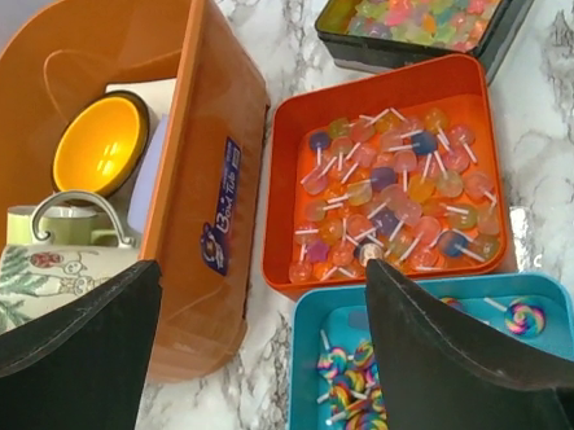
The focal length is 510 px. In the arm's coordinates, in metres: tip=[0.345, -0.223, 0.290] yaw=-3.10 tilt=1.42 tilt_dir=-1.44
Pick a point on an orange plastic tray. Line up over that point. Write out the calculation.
Orange plastic tray: at (450, 82)
Spot straight below the gripper: (466, 402)
Error right in the picture ≈ 0.040 m (measured in the arm's xy plane; from this camera angle, the point appears left of the landing spot)
Error up in the picture ≈ 0.255 m
Picture right, in the arm's axes = (cos(yaw), sin(yaw)) = (cos(-3.10), sin(-3.10)) = (-0.999, -0.042)
Picture up, in the arm's axes = (-sin(yaw), cos(yaw)) = (0.042, -0.999)
Move = error right × picture right + error up × picture up = 0.040 × (-0.999, -0.042) + 0.255 × (0.042, -0.999) = (-0.029, -0.256) m
Goal = tip + move = (0.345, -0.223) + (-0.029, -0.256) = (0.316, -0.479) m
Length of the move = √((-0.029)² + (-0.256)²) = 0.258 m
Lined up before the move (within 0.02 m)? 0.258 ≥ 0.02, so no
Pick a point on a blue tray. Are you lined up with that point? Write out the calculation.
Blue tray: at (334, 311)
Spot straight below the gripper: (466, 402)
Error right in the picture ≈ -0.091 m
Error up in the picture ≈ 0.079 m
Picture right, in the arm's axes = (cos(yaw), sin(yaw)) = (cos(-3.10), sin(-3.10)) = (-0.999, -0.042)
Picture up, in the arm's axes = (-sin(yaw), cos(yaw)) = (0.042, -0.999)
Move = error right × picture right + error up × picture up = -0.091 × (-0.999, -0.042) + 0.079 × (0.042, -0.999) = (0.094, -0.075) m
Goal = tip + move = (0.345, -0.223) + (0.094, -0.075) = (0.439, -0.298) m
Length of the move = √(0.094² + (-0.075)²) = 0.120 m
Lined up (within 0.02 m)? 0.120 ≥ 0.02, so no
